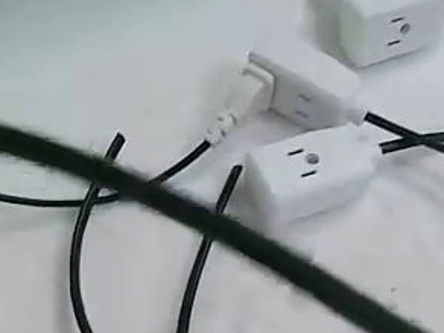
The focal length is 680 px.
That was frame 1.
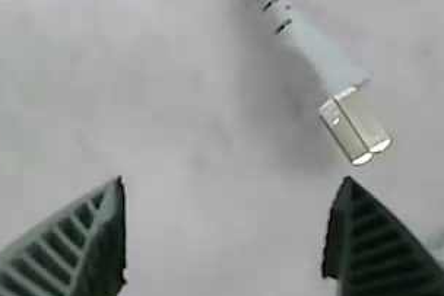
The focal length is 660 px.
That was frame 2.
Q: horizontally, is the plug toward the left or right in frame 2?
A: right
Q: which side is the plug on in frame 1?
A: right
